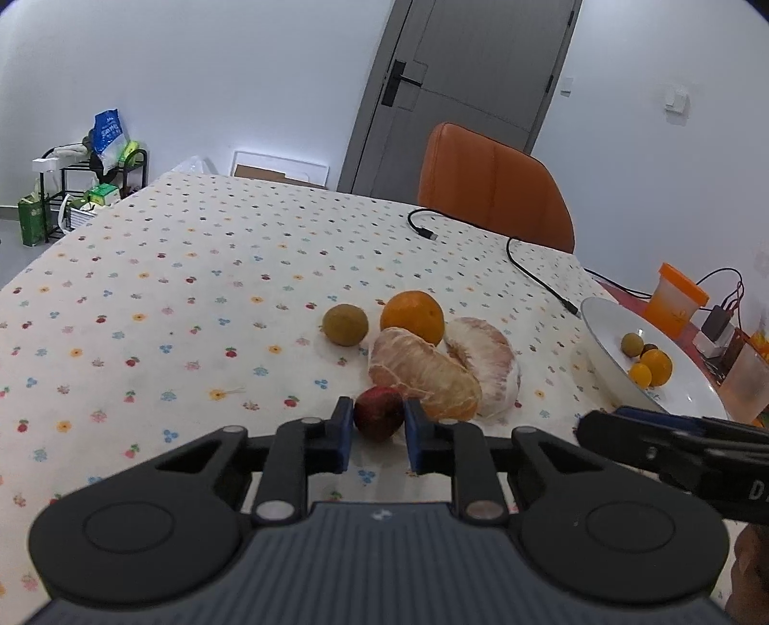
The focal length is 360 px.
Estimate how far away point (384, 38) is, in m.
1.229
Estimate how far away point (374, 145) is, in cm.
152.9
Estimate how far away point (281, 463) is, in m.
0.075
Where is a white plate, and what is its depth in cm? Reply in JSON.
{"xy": [601, 322], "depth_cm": 32.5}
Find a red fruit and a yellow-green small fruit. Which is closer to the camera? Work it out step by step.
Red fruit: pixel (378, 415), depth ≈ 13.9 cm
Yellow-green small fruit: pixel (345, 324), depth ≈ 20.9 cm
Depths: 13.9 < 20.9
Closer to the camera: red fruit
